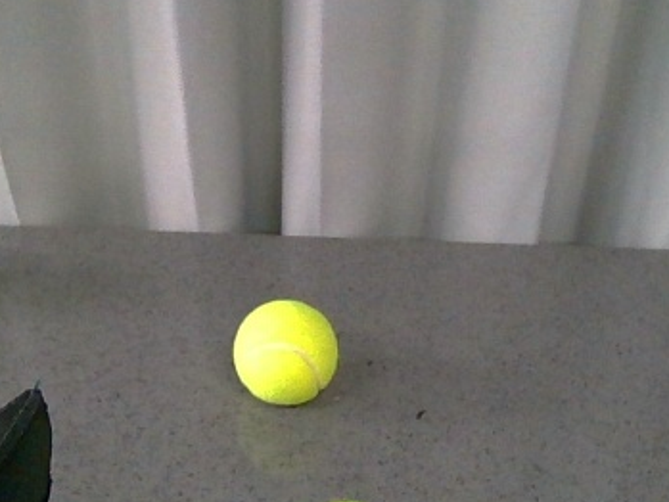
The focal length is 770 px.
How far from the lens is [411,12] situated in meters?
0.619

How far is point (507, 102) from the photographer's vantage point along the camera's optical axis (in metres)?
0.644

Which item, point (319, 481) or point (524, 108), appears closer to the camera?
point (319, 481)

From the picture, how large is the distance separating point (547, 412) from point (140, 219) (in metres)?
0.408

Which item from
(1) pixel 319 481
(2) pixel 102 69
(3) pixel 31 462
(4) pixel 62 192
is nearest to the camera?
(3) pixel 31 462

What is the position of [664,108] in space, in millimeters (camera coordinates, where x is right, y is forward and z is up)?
(284, 671, 123)

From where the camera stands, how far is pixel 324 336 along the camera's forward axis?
1.601 ft

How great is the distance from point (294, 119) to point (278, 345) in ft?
0.814

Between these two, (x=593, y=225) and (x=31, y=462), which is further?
(x=593, y=225)

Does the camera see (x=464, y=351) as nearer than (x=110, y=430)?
No

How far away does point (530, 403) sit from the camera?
0.524m

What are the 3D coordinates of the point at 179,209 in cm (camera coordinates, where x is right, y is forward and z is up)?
(-14.2, 69.1, 3.8)

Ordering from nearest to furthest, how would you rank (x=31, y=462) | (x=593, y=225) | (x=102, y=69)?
(x=31, y=462) → (x=102, y=69) → (x=593, y=225)

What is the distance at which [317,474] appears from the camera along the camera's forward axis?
456 mm

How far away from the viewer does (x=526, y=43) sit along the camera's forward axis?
2.010ft

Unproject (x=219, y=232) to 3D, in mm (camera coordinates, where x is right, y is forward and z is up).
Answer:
(-108, 710, 17)

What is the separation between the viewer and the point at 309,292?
0.629m

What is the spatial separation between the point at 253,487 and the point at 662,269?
1.431ft

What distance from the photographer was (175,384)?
1.706 feet

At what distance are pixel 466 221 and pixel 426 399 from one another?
243 millimetres

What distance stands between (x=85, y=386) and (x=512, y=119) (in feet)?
1.323

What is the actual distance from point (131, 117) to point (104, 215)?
0.376ft

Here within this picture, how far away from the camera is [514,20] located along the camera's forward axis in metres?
0.607
